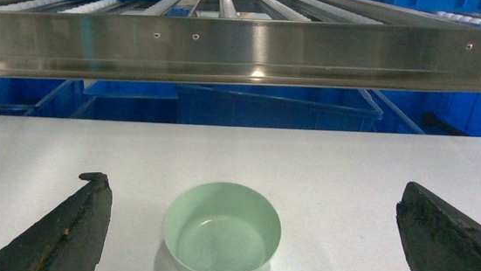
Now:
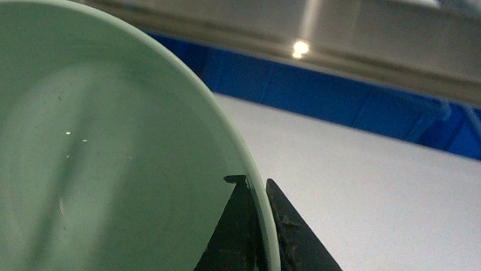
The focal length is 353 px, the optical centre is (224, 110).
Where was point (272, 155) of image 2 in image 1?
[248, 156]
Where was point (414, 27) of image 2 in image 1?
[325, 38]
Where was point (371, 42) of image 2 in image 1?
[299, 55]
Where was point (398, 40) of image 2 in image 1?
[317, 50]
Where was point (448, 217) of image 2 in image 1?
[392, 173]
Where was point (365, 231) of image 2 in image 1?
[331, 192]
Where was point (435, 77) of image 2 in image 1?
[351, 72]
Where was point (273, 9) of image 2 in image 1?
[224, 44]
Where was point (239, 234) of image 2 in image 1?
on the gripper
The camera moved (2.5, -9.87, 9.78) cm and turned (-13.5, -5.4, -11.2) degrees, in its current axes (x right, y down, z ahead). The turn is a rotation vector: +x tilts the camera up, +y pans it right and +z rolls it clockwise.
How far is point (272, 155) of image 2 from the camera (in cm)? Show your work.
Same point in image 1: (248, 156)
Lens distortion: small
Without the rotation = (248, 156) rotated by (13.5, 5.4, 11.2) degrees = (280, 80)
Disparity in y = 80 - 155 = -75 px
Pixels from centre = 80 - 110 = -30 px
Depth = (focal length * move down - pixels from centre * move ahead) / disparity = (353 * (-9.87) - (-30) * 9.78) / (-75) = (-3484.11 - (-293.4)) / (-75) = -3190.71 / (-75) = 42.5 cm
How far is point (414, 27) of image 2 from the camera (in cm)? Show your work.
Same point in image 1: (325, 38)
Lens distortion: small
Without the rotation = (325, 38) rotated by (13.5, 5.4, 11.2) degrees = (394, -31)
Disparity in y = -31 - 27 = -58 px
Pixels from centre = -31 - 110 = -141 px
Depth = (focal length * move down - pixels from centre * move ahead) / disparity = (353 * (-9.87) - (-141) * 9.78) / (-58) = (-3484.11 - (-1378.98)) / (-58) = -2105.13 / (-58) = 36.3 cm
